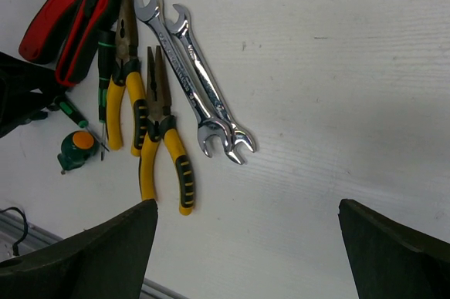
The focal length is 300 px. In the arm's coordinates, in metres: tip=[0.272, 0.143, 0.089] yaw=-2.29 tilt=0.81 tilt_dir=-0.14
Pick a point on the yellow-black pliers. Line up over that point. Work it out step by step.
Yellow-black pliers: pixel (159, 119)
Spot straight below the gripper: (311, 168)
Offset right in the image: about -0.144 m
Offset up in the image: about 0.036 m
Image right, in the arm's axes = (cos(yaw), sin(yaw)) = (cos(-2.29), sin(-2.29)) = (-0.659, -0.752)
Image up, in the arm's axes = (-sin(yaw), cos(yaw)) = (0.752, -0.659)
Move = offset right * image right + offset up * image up = -0.144 * (-0.659, -0.752) + 0.036 * (0.752, -0.659) = (0.122, 0.085) m
New position = tip + move = (0.272, 0.143) + (0.122, 0.085) = (0.394, 0.228) m
Distance to move = sqrt(0.122^2 + 0.085^2) = 0.149 m
Lined up before moving (within 0.02 m)? 0.149 >= 0.02, so no
